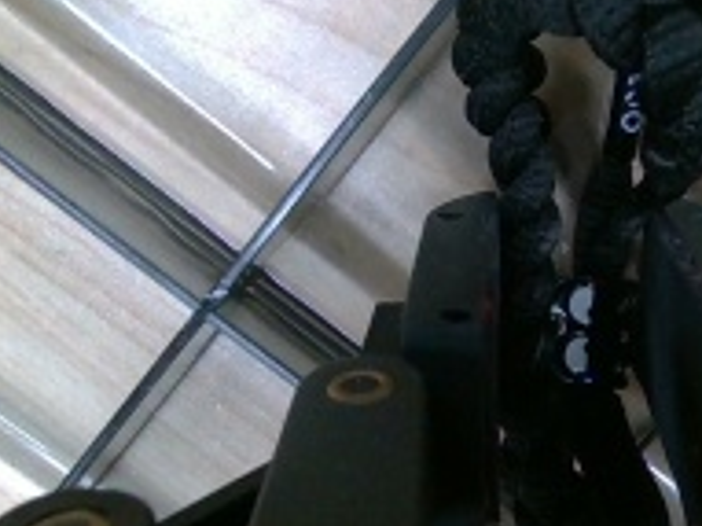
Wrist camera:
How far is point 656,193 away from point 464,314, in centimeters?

2.5

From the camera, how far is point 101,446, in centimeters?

13.2

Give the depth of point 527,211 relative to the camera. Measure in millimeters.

79

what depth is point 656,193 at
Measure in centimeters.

7.9

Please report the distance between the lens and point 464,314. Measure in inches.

2.9

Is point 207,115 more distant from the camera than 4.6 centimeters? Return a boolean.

True

